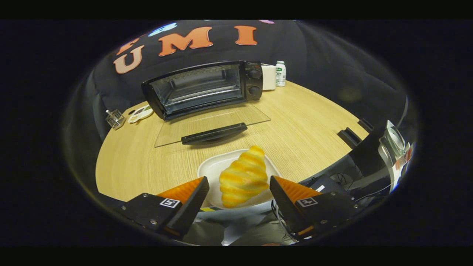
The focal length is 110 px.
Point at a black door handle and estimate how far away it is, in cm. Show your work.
Pixel: (214, 133)
Edges: (181, 142), (247, 126)
Span in the image = √((247 - 181)² + (142 - 126)²) = 68 px
True span ≈ 13.6 cm
Distance = focal length · true span / span in the image = 110 · 13.6 / 68 = 22.0 cm
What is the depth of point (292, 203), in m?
0.06
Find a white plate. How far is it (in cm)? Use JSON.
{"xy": [212, 170], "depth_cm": 17.9}
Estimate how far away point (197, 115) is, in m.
0.28
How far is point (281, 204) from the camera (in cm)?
8.4
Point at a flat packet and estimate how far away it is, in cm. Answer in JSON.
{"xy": [140, 114], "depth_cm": 33.7}
